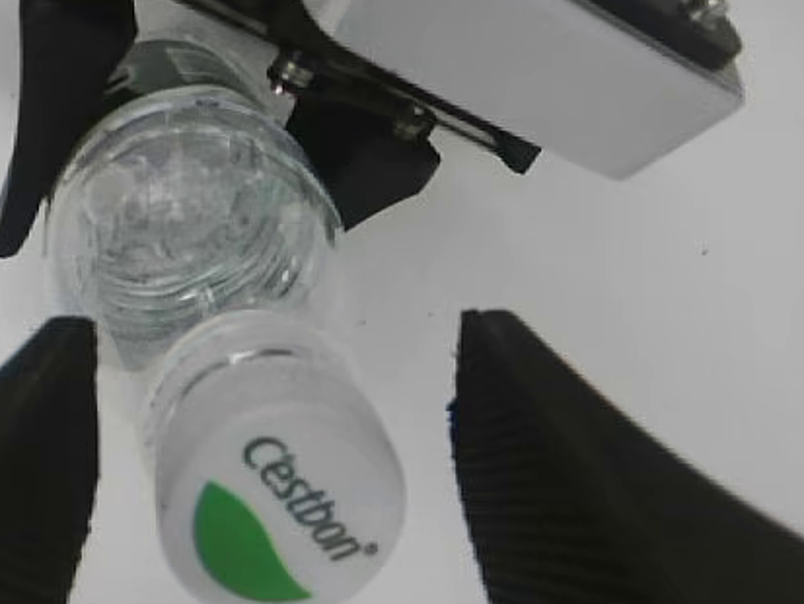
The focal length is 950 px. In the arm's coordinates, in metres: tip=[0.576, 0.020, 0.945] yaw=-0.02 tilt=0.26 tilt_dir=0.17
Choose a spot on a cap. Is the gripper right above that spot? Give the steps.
Cap: pixel (271, 486)
Spot straight below the gripper: (273, 368)
Gap right in the image ≈ -0.002 m
Gap up in the image ≈ -0.014 m
Image right, in the arm's axes = (cos(yaw), sin(yaw)) = (cos(-0.02), sin(-0.02)) = (1.000, -0.020)
Image up, in the arm's axes = (-sin(yaw), cos(yaw)) = (0.020, 1.000)
Move = gap right × image right + gap up × image up = -0.002 × (1.000, -0.020) + (-0.014) × (0.020, 1.000) = (-0.002, -0.014) m
Target = tip + move = (0.576, 0.020) + (-0.002, -0.014) = (0.574, 0.006) m
Distance to move = √((-0.002)² + (-0.014)²) = 0.014 m
Lined up (within 0.02 m)? 0.014 < 0.02, so yes
